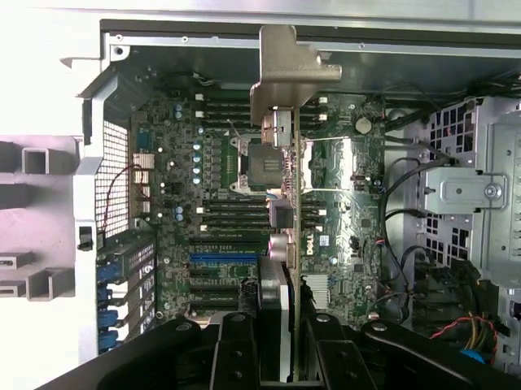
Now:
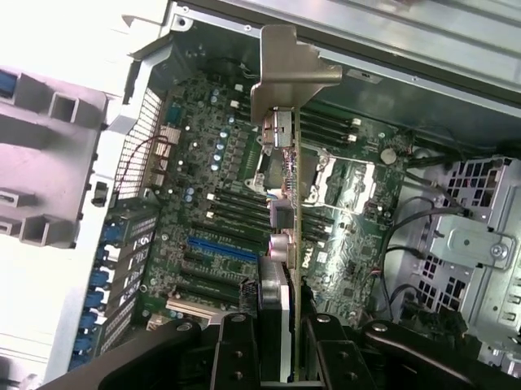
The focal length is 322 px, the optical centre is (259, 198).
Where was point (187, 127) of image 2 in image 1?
[160, 149]
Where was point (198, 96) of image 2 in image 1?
[162, 116]
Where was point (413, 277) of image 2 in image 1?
[419, 237]
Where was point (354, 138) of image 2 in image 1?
[325, 117]
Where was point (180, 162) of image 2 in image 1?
[162, 185]
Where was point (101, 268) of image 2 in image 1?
[108, 308]
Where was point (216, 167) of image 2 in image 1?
[198, 180]
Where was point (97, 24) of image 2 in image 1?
[47, 71]
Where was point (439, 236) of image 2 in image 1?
[430, 192]
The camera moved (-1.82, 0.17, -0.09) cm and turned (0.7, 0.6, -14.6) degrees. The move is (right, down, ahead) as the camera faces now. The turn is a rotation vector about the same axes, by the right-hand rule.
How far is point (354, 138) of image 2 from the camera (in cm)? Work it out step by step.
Match in image 1: (325, 117)
Lens distortion: small
Corrected for the turn = (325, 117) rotated by (-0.7, -0.6, 14.6) degrees = (339, 140)
Parallax in x = 339 − 354 = -15 px
Pixels from centre = 339 − 259 = 80 px
Depth = (focal length × move right − pixels from centre × move ahead) / parallax = (322 × (-1.82) − 80 × (-0.09)) / (-15) = (-586.04 − (-7.2)) / (-15) = -578.84 / (-15) = 38.6 cm
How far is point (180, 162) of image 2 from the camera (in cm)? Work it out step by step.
Match in image 1: (162, 185)
Lens distortion: small
Corrected for the turn = (162, 185) rotated by (-0.7, -0.6, 14.6) degrees = (164, 164)
Parallax in x = 164 − 180 = -16 px
Pixels from centre = 164 − 259 = -95 px
Depth = (focal length × move right − pixels from centre × move ahead) / parallax = (322 × (-1.82) − (-95) × (-0.09)) / (-16) = (-586.04 − 8.55) / (-16) = -594.59 / (-16) = 37.2 cm
